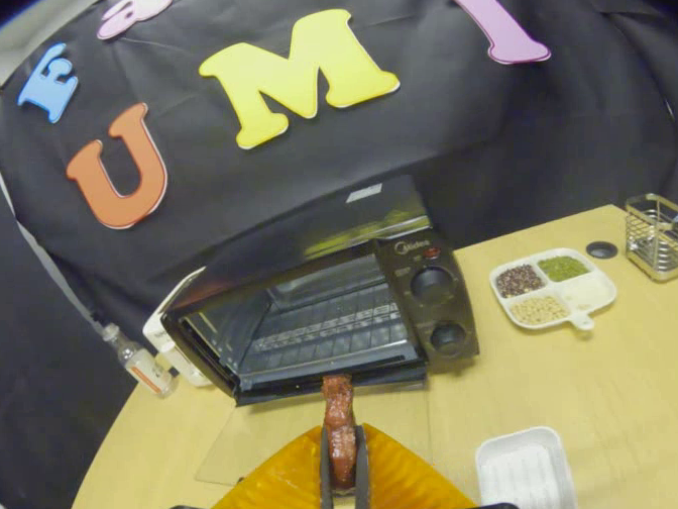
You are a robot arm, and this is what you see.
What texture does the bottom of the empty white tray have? Raised ridges
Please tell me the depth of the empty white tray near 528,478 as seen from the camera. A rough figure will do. approximately 17 cm
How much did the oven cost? I can't tell the oven's price from a photo.
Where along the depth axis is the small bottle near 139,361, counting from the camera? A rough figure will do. approximately 49 cm
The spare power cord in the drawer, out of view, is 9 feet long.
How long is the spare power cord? 9 feet
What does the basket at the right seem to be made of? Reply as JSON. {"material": "metal"}
